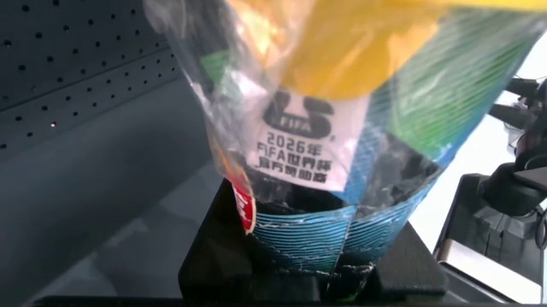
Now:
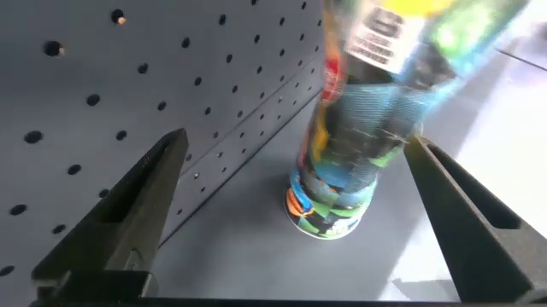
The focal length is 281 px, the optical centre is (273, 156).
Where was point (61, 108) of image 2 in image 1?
out of view
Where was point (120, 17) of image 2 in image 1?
out of view
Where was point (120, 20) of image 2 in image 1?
out of view
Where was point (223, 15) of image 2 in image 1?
out of view
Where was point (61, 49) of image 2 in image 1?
out of view
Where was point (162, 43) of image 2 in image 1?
out of view
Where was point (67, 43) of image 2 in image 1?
out of view
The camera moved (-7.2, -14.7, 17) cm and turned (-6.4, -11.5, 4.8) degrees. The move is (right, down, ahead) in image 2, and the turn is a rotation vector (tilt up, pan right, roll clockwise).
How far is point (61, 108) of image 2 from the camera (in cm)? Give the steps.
Same point in image 1: out of view, so can't triangulate
Depth ~ 10.5 cm
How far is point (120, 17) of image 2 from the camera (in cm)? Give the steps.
Same point in image 1: out of view, so can't triangulate
Depth ~ 10.4 cm
